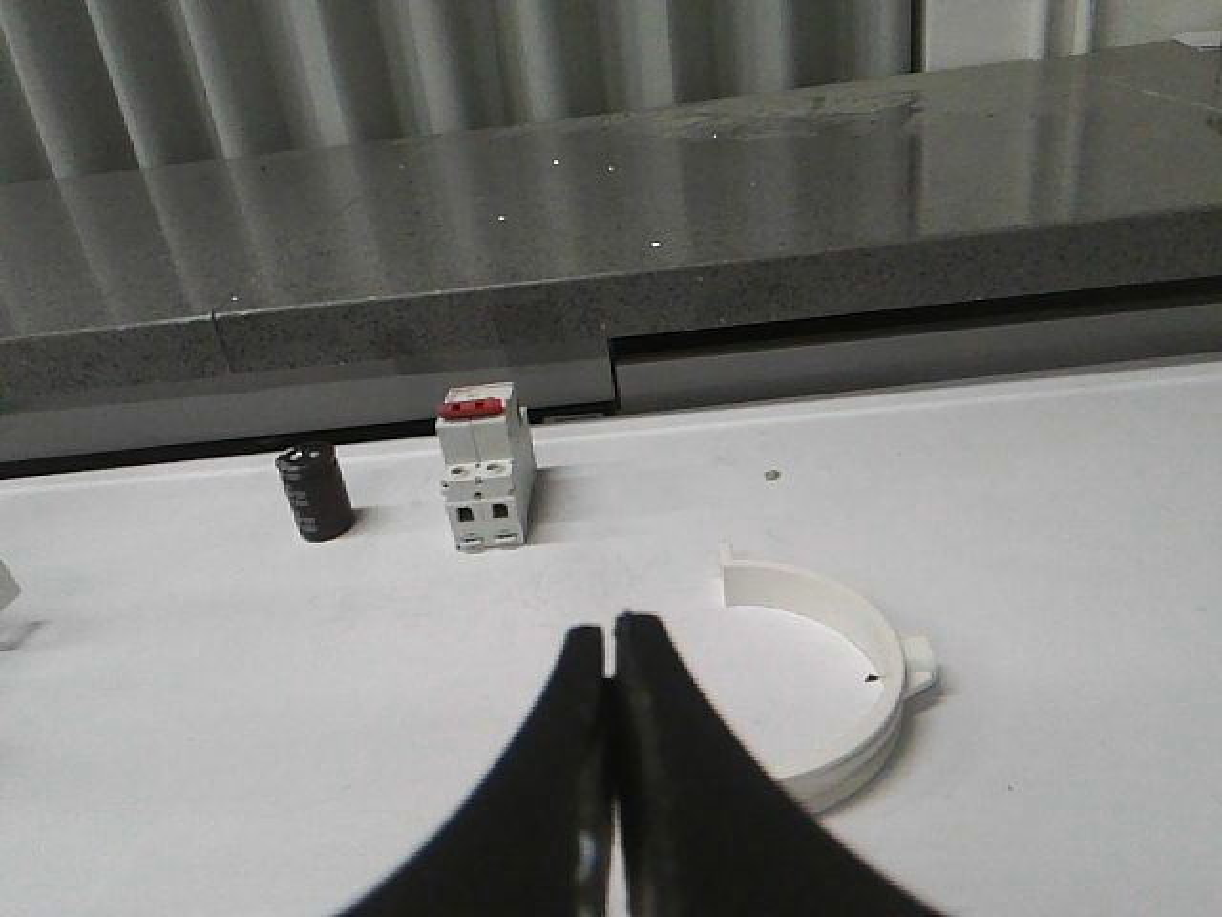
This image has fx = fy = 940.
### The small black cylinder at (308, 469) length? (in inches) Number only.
2.0

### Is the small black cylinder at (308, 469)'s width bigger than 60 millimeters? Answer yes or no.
no

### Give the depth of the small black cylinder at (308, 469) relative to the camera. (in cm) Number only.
48.7

